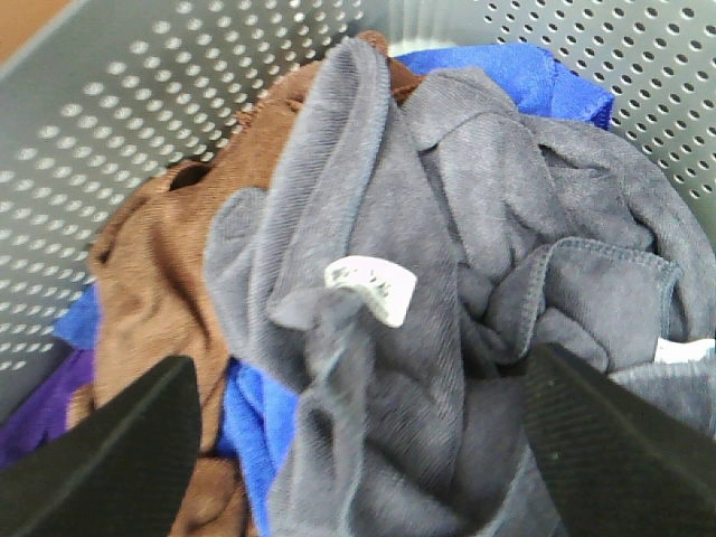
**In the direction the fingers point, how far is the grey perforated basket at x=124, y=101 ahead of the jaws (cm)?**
10.9 centimetres.

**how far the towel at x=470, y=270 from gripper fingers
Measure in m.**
0.140 metres.

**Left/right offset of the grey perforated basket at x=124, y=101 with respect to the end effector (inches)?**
Left: 3.3 inches.

